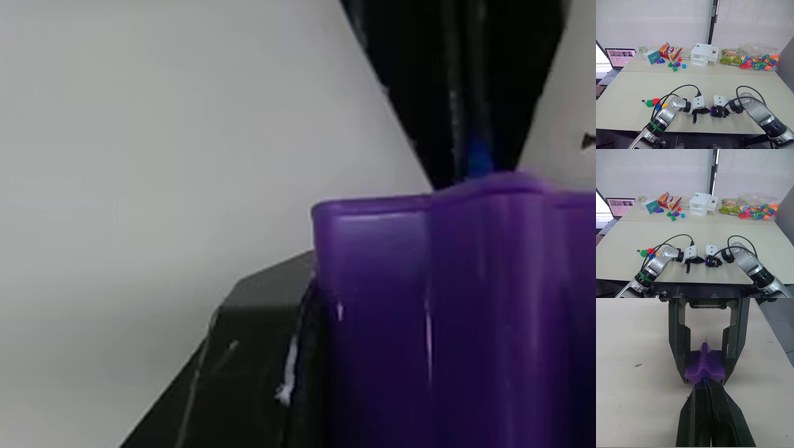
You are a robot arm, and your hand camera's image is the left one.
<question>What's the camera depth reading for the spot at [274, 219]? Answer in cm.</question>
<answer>10.3 cm from the camera.</answer>
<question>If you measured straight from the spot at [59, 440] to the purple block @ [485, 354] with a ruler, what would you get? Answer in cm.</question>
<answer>5.3 cm</answer>
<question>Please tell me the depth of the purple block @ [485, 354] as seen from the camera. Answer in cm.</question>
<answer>I'd estimate 7.5 cm.</answer>
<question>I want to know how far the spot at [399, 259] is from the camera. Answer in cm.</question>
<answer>Its depth is about 8.1 cm.</answer>
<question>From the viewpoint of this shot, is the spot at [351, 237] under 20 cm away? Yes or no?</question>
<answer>Yes.</answer>
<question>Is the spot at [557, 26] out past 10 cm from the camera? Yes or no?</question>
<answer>No.</answer>
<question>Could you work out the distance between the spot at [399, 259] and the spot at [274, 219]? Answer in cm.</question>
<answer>Roughly 2.5 cm.</answer>
